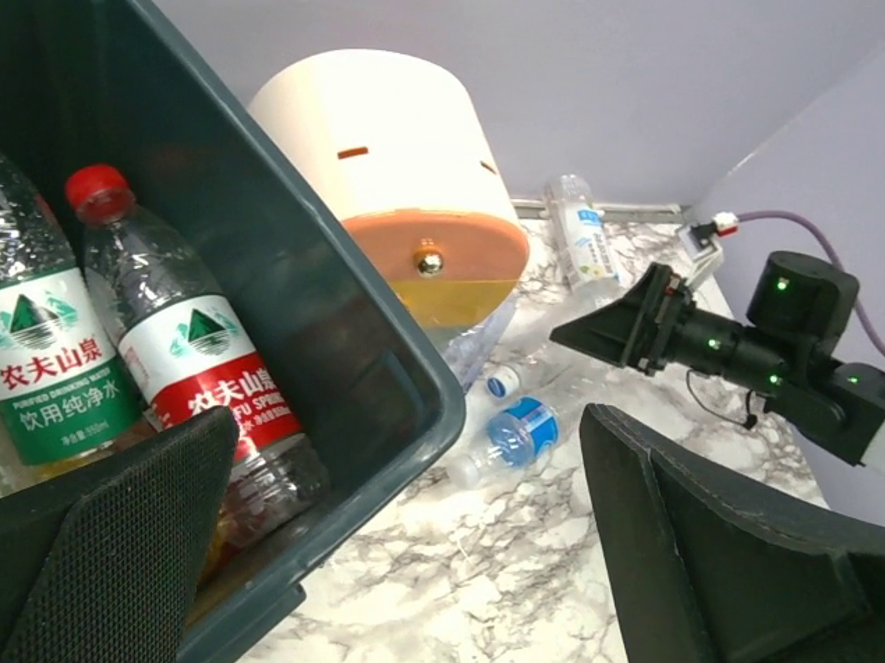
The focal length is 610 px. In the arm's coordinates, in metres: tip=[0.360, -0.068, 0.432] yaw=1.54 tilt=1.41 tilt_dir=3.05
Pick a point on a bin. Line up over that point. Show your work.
Bin: pixel (84, 77)
Spot straight below the gripper: (310, 512)
Gap right in the image: about -0.138 m
Gap up in the image: about 0.227 m
Image right, in the arm's axes = (cos(yaw), sin(yaw)) = (cos(1.54), sin(1.54)) = (0.031, 1.000)
Image up, in the arm's axes = (-sin(yaw), cos(yaw)) = (-1.000, 0.031)
Move = gap right * image right + gap up * image up = -0.138 * (0.031, 1.000) + 0.227 * (-1.000, 0.031) = (-0.231, -0.131) m
Target = tip + move = (0.360, -0.068) + (-0.231, -0.131) = (0.129, -0.199) m
Length of the move = sqrt((-0.231)^2 + (-0.131)^2) = 0.266 m
Lined up to begin with (within 0.02 m)? 0.266 >= 0.02, so no
